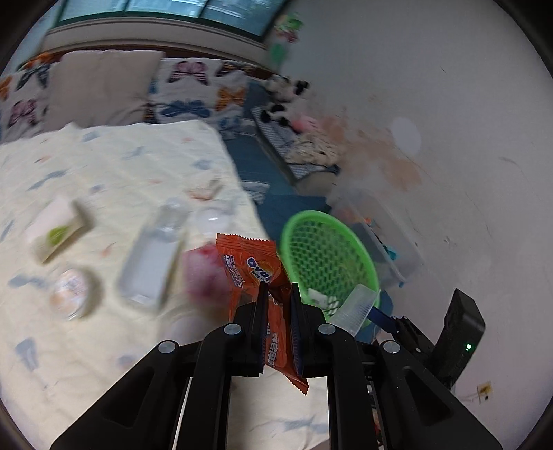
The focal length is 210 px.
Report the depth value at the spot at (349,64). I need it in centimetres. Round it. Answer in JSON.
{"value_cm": 90}
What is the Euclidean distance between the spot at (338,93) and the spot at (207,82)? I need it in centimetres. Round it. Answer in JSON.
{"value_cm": 75}
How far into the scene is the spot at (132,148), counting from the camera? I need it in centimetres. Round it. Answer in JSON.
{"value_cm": 34}
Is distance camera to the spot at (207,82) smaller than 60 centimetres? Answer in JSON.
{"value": false}
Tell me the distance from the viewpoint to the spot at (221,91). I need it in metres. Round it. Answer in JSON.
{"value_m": 0.93}
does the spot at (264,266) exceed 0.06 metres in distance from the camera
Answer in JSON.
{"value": true}
